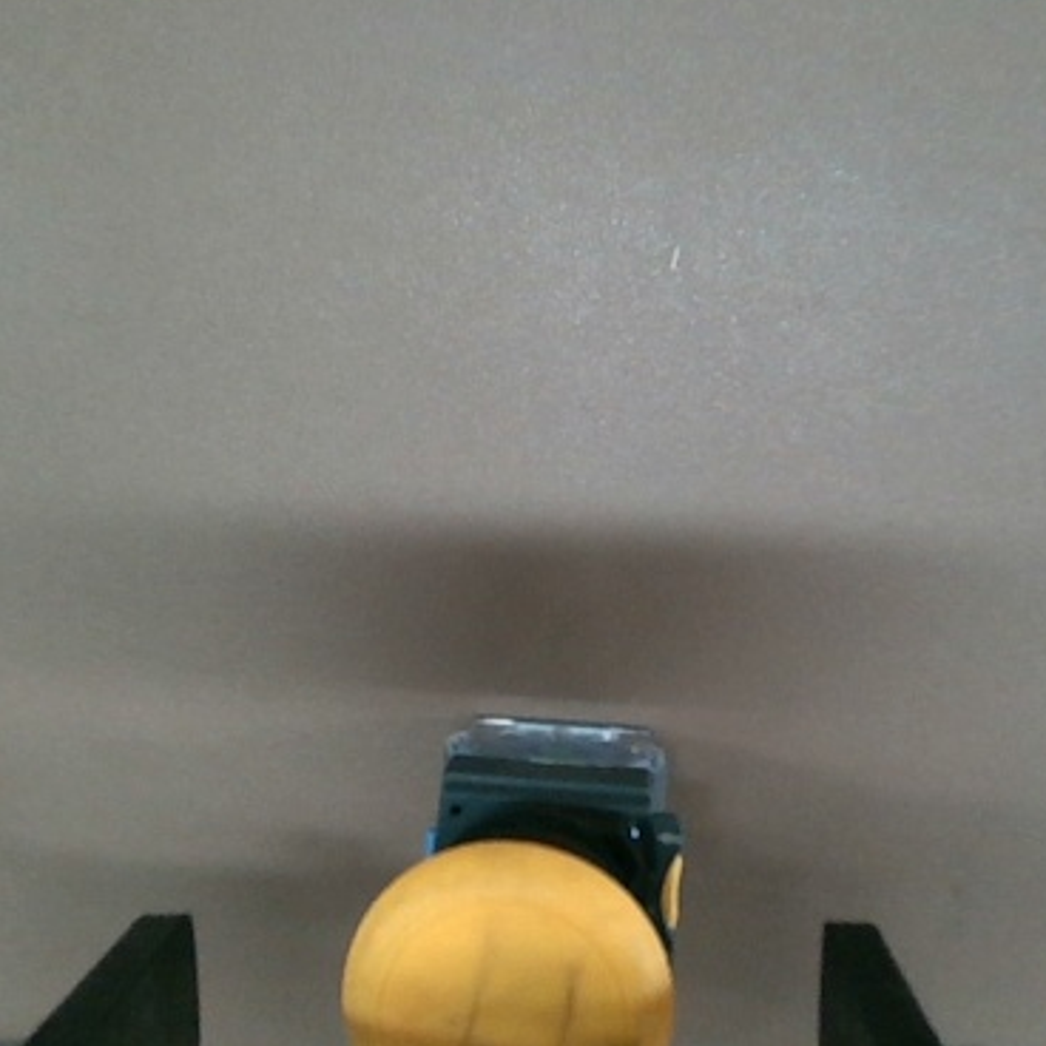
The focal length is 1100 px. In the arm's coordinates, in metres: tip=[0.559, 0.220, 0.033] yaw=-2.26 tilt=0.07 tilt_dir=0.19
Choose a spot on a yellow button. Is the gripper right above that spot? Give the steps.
Yellow button: at (507, 1001)
Where the gripper would land: (520, 953)
Error right in the picture ≈ 0.002 m
Error up in the picture ≈ 0.011 m, ignoring height (the point only appears below the landing spot because of the viewpoint)
Picture right, in the arm's axes = (cos(yaw), sin(yaw)) = (cos(-2.26), sin(-2.26)) = (-0.636, -0.772)
Picture up, in the arm's axes = (-sin(yaw), cos(yaw)) = (0.772, -0.636)
Move = error right × picture right + error up × picture up = 0.002 × (-0.636, -0.772) + 0.011 × (0.772, -0.636) = (0.007, -0.009) m
New position = tip + move = (0.559, 0.220) + (0.007, -0.009) = (0.566, 0.211) m
Length of the move = √(0.007² + (-0.009)²) = 0.011 m
Lined up (within 0.02 m)? 0.011 < 0.02, so yes
